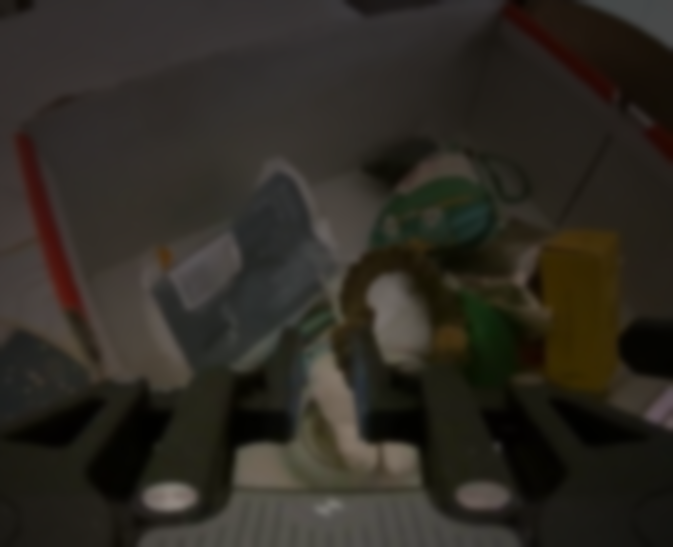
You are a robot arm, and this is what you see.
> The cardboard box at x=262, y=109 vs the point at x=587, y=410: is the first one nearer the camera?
nope
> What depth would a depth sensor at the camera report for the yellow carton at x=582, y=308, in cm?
about 22.1 cm
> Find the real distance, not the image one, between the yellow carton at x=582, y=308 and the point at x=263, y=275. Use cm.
about 14.2 cm
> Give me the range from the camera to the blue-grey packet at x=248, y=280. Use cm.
about 21.8 cm
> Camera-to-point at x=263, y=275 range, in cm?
about 22.2 cm
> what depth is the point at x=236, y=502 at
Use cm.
about 6.2 cm
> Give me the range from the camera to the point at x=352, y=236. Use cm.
about 30.7 cm
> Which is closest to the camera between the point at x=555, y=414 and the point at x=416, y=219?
the point at x=555, y=414
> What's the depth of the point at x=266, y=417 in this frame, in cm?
about 9.8 cm
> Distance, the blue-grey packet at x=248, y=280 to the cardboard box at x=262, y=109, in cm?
about 9.2 cm
